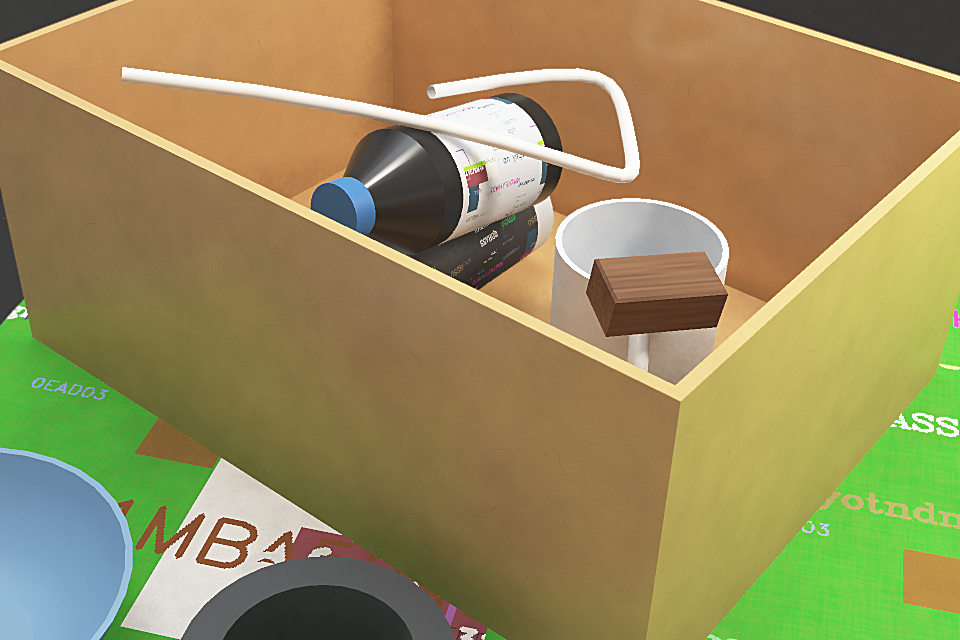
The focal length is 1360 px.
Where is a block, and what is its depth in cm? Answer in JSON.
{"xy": [655, 293], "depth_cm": 61.4}
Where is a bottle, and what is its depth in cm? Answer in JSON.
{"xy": [442, 176], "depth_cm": 65.2}
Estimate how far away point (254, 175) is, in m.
0.836
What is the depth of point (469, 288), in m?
0.505
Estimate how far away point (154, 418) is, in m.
0.700
